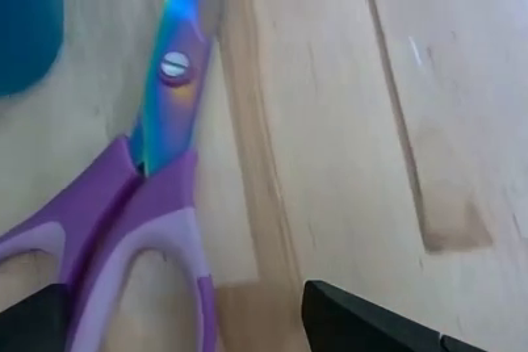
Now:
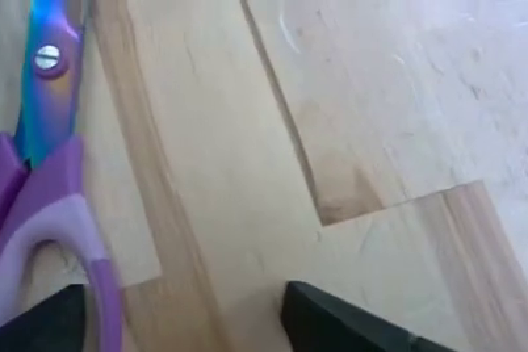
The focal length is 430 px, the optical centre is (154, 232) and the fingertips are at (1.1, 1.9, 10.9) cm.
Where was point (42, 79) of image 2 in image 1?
[166, 86]
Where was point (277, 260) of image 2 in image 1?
[375, 279]
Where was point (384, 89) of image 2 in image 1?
[512, 120]
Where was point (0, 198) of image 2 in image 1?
[112, 201]
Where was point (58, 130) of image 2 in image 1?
[176, 141]
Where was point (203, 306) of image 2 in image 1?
[295, 314]
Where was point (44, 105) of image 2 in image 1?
[165, 113]
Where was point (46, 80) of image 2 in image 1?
[170, 87]
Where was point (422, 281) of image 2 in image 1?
[523, 319]
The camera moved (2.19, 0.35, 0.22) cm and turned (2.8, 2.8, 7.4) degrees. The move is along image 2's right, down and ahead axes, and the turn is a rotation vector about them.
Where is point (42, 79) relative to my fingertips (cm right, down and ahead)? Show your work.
Match in image 1: (166, 86)
Lens distortion: small
Without the rotation = (166, 86) rotated by (-2.8, -2.8, -7.4) degrees = (128, 110)
Shift in x = 128 − 42 = 86 px
Pixels from centre = 128 − 154 = -26 px
Depth = (focal length × move right − pixels from centre × move ahead) / shift = (430 × 2.19 − (-26) × 0.22) / 86 = (941.7 − (-5.72)) / 86 = 947.42 / 86 = 11.0 cm
Right of the camera = (x − centre x) × depth / focal length = (42 − 154) × 11.0 / 430 = -2.9 cm
Down from the camera = (y − centre y) × depth / focal length = (79 − 232) × 11.0 / 430 = -3.9 cm
Offset = (right, down, depth) − fingertips = (-2.9, -3.9, 11.0) − (1.1, 1.9, 10.9) = (-4.0, -5.8, 0.1) cm
Between the fingers? no
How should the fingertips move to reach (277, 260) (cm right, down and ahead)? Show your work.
Match in image 1: (375, 279)
Lens distortion: small
Without the rotation = (375, 279) rotated by (-2.8, -2.8, -7.4) degrees = (356, 272)
Shift in x = 356 − 277 = 79 px
Pixels from centre = 356 − 154 = 202 px
Depth = (focal length × move right − pixels from centre × move ahead) / shift = (430 × 2.19 − 202 × 0.22) / 79 = (941.7 − 44.44) / 79 = 897.26 / 79 = 11.4 cm
Right of the camera = (x − centre x) × depth / focal length = (277 − 154) × 11.4 / 430 = 3.3 cm
Down from the camera = (y − centre y) × depth / focal length = (260 − 232) × 11.4 / 430 = 0.7 cm
Offset = (right, down, depth) − fingertips = (3.3, 0.7, 11.4) − (1.1, 1.9, 10.9) = (2.2, -1.2, 0.5) cm
Between the fingers? maybe
